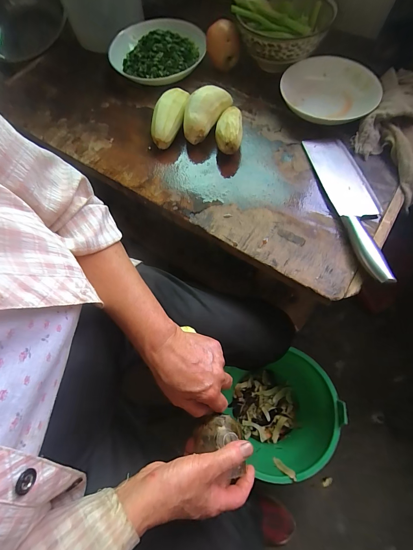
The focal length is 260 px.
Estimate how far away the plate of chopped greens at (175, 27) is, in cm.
55.7
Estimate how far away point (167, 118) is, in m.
0.457
